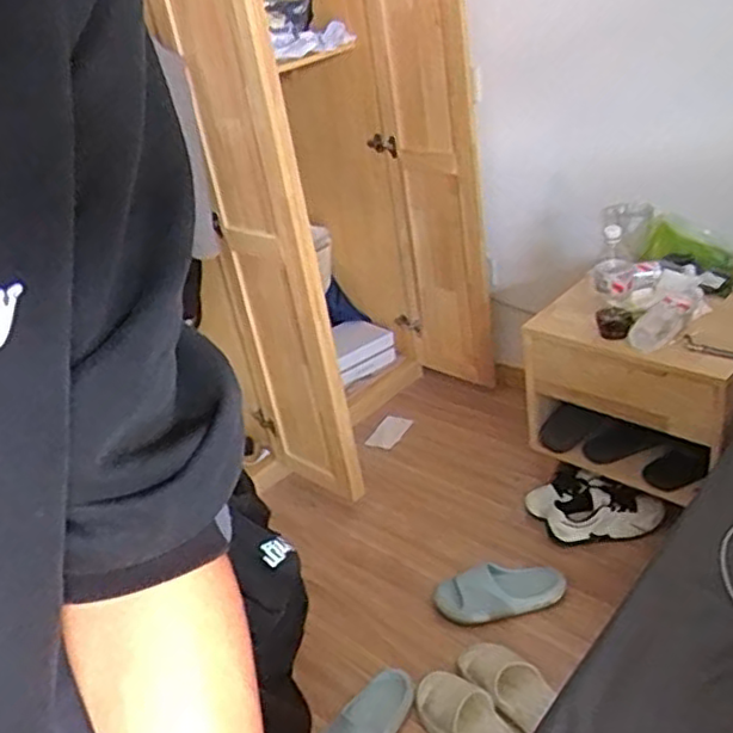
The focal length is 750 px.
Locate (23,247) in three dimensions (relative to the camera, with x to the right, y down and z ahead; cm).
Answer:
(-10.2, -3.5, 22.4)

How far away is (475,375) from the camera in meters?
2.18

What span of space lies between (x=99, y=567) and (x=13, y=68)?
21.1 centimetres

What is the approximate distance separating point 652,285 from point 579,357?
0.21m

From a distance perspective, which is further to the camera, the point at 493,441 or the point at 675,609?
the point at 493,441

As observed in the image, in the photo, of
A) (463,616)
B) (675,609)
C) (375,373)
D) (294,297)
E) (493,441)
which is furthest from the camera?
(375,373)

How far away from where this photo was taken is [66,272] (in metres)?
0.24

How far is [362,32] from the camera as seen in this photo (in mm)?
2164

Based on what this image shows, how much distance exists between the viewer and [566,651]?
145.1cm

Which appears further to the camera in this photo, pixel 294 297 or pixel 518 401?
pixel 518 401

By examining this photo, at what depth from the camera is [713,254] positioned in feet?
4.93

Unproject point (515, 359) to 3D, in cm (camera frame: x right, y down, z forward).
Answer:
(41.7, -1.8, 211.5)

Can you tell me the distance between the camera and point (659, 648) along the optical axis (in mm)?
954

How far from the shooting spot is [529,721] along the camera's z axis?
1306mm

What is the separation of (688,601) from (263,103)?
1150 millimetres

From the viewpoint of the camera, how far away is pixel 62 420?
0.837ft

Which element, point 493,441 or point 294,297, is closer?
point 294,297

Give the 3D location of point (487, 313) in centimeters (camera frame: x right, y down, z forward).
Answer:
(33.6, -14.7, 208.8)

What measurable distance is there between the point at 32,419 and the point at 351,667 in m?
1.37

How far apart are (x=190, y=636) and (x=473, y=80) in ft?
6.20

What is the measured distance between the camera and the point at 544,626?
1482 mm

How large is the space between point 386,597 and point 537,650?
1.144 feet

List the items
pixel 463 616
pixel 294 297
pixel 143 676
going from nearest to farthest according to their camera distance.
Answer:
pixel 143 676 < pixel 463 616 < pixel 294 297
